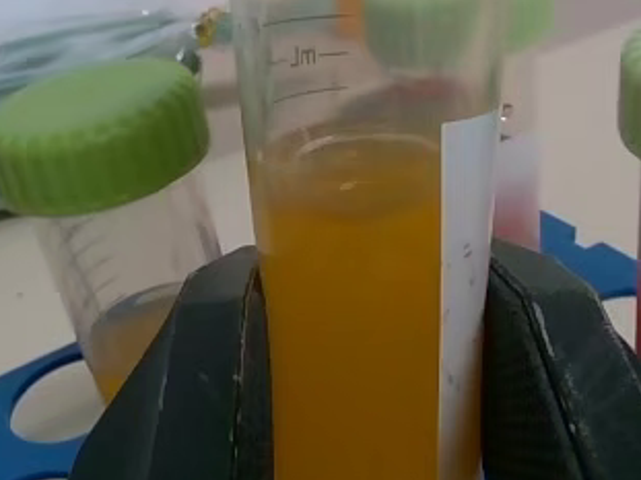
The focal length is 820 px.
Out of the spot at (277, 326) and the spot at (106, 163), the one further from the camera is the spot at (106, 163).
The camera depth at the spot at (99, 464) is 6 centimetres.
The range from the camera to the spot at (215, 460) is 6 centimetres.
From the lens, the yellow tube near (355, 318) is about 8 centimetres away.
A string stretched from the spot at (609, 340) to the yellow tube near (355, 318) would measure 2 centimetres.
From the lens, the spot at (128, 101) is about 12 centimetres away.
Along the camera's viewing axis, the spot at (429, 353) is 8 centimetres out.
In this image, the depth of the spot at (609, 340) is roughly 7 centimetres.
